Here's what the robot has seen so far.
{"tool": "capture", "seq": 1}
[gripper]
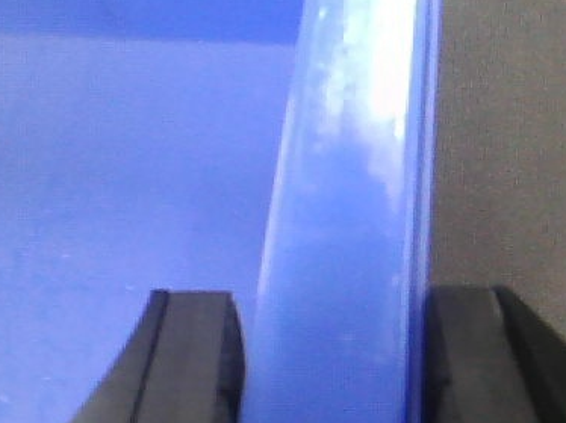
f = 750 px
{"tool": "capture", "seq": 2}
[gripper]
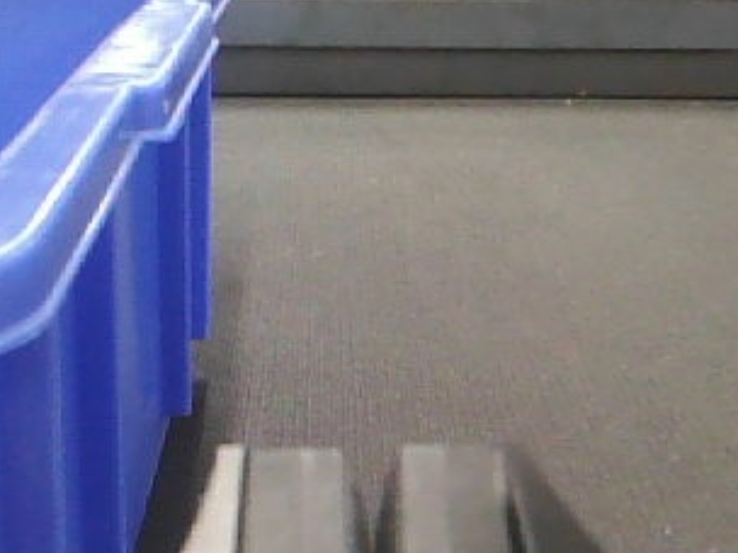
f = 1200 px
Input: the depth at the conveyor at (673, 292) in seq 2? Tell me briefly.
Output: 24.2 inches or so.
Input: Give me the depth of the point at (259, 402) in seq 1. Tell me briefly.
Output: About 3.9 inches.
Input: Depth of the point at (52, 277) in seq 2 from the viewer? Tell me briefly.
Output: Looks like 8.1 inches.
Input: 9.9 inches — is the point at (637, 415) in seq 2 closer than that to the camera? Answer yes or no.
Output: No
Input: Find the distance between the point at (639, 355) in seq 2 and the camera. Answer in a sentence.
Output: It's about 21.5 inches away.
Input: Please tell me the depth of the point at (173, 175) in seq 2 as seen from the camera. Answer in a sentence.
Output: The camera is 14.9 inches from the point at (173, 175) in seq 2.
